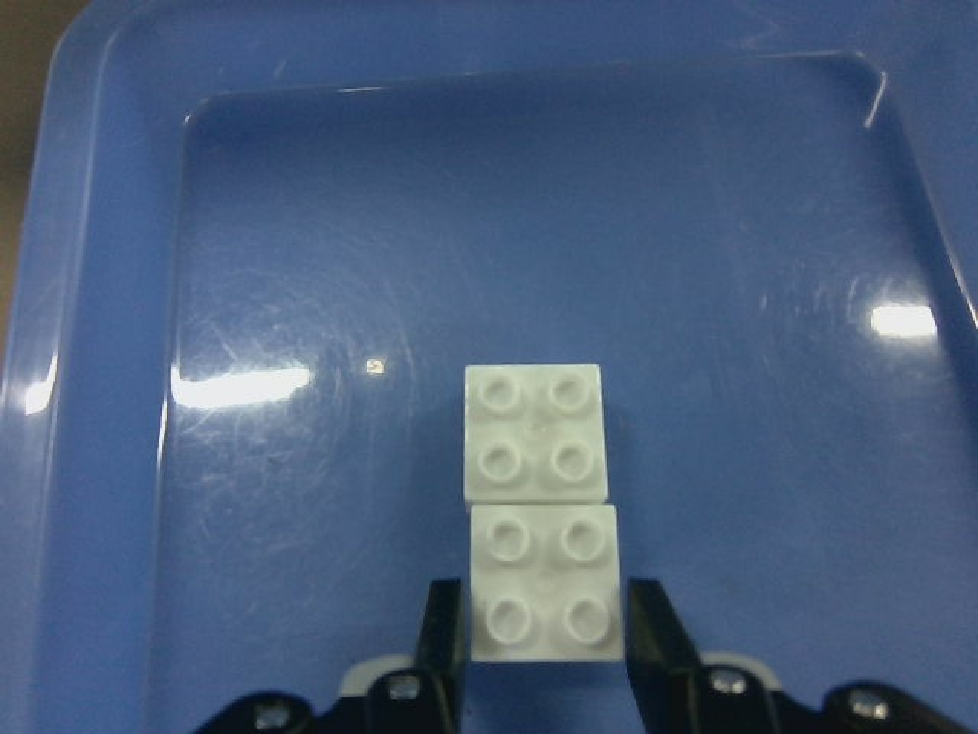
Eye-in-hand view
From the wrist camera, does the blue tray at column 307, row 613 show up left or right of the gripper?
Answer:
left
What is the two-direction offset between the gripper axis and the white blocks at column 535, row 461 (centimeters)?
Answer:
left: 0.2cm and up: 3.7cm
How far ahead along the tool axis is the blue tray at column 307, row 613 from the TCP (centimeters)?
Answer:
0.9cm
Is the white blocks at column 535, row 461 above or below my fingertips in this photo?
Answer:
above
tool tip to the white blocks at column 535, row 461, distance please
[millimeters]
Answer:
38mm
